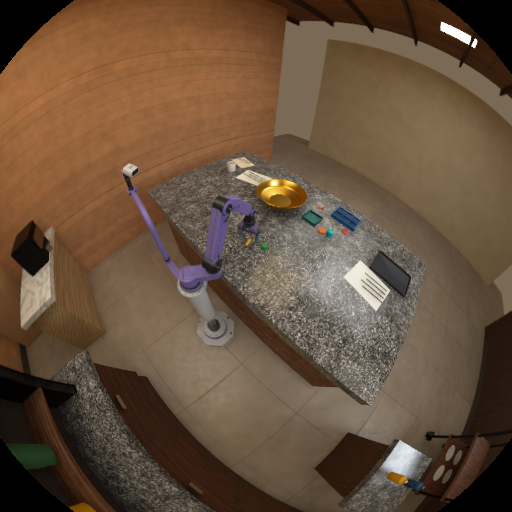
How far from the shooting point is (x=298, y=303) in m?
0.963

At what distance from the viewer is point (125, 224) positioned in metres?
2.128

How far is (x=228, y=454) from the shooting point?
99.8 centimetres

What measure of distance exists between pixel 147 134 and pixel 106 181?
28.26 inches

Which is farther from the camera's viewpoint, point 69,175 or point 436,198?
point 436,198

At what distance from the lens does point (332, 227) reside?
1.330 meters

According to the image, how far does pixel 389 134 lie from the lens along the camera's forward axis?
2.881 m

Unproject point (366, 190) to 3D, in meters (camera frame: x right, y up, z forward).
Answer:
(2.477, 1.468, 3.567)

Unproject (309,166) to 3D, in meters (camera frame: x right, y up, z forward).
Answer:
(1.240, 2.075, 3.932)

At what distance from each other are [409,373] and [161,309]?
117.86 inches

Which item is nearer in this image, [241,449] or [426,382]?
[241,449]

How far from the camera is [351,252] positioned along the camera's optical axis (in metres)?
1.195

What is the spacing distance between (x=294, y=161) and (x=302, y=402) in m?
4.503

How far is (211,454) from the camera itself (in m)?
0.967

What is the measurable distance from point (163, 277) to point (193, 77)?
2.468m

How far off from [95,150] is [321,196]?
236.6cm

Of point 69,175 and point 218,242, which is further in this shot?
point 69,175

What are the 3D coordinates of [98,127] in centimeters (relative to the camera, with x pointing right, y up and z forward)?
(-159.9, 130.5, 111.7)

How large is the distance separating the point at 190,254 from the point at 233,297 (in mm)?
690

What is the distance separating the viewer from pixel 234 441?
1.091 m

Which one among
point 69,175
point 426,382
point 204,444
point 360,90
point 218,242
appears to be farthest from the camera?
point 360,90

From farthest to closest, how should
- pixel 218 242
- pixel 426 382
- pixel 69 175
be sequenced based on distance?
pixel 426 382 > pixel 69 175 > pixel 218 242

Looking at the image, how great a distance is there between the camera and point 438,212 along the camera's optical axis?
9.480ft
